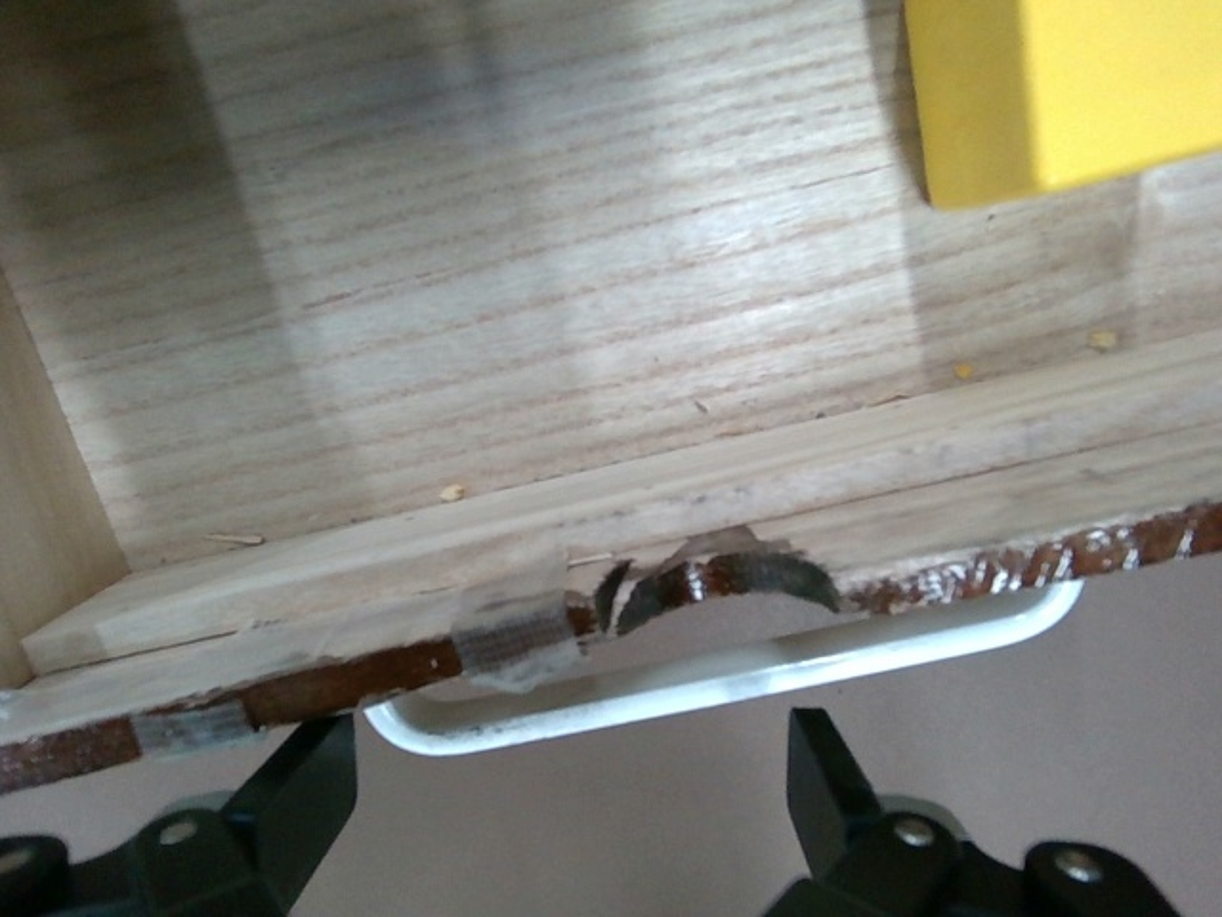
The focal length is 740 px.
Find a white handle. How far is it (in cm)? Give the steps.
Pixel: (417, 725)
Edges: (380, 733), (1060, 618)
Apparent size = sqrt((1060 - 380)^2 + (733 - 618)^2) = 690 px
Real size: about 15.8 cm
Depth = focal length * real size / apparent size = 740 * 15.8 / 690 = 16.9 cm
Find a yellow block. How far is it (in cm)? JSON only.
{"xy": [1041, 94], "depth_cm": 12.4}
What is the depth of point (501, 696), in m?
0.177
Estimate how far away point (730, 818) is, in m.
0.332
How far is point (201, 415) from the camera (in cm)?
18.4
